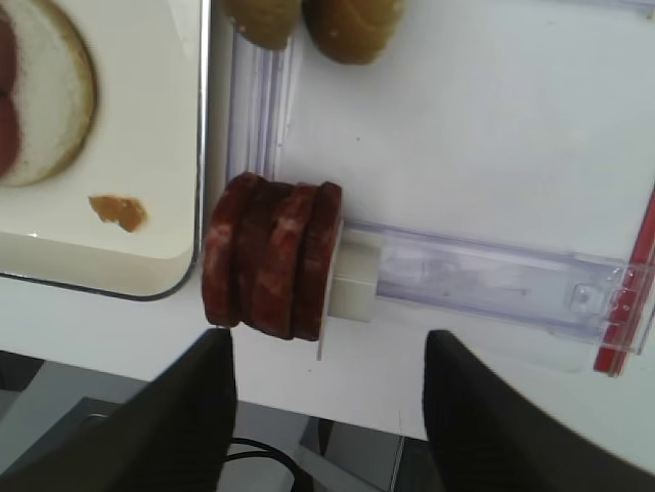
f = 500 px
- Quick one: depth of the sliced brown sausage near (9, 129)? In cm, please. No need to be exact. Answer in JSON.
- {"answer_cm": 21}
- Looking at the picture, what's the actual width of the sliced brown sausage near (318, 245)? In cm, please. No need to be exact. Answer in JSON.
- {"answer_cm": 1}
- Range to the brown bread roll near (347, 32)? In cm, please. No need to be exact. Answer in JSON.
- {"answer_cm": 14}
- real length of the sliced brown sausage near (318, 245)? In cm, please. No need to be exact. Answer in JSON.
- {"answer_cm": 6}
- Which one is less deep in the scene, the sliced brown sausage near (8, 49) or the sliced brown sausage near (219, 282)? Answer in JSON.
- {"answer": "sliced brown sausage near (219, 282)"}
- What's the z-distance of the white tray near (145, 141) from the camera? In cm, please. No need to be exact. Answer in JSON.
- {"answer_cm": 22}
